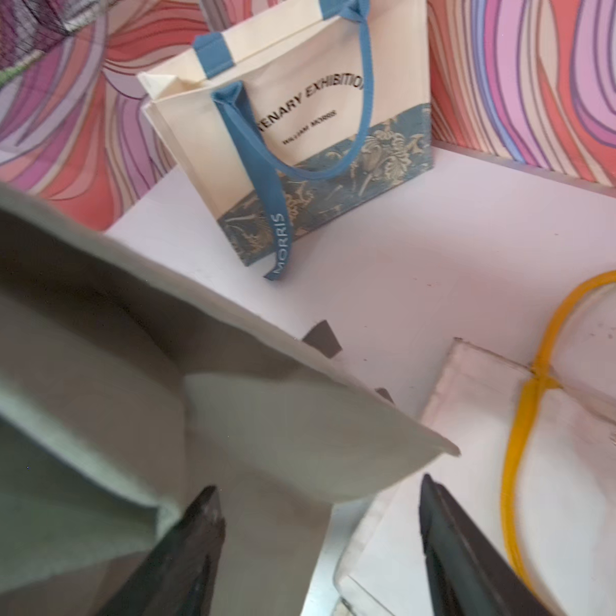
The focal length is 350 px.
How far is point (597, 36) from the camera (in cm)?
39.2
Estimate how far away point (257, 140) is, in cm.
41.3
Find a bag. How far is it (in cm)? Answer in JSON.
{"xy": [286, 155], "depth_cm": 47.6}
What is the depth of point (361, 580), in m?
0.300
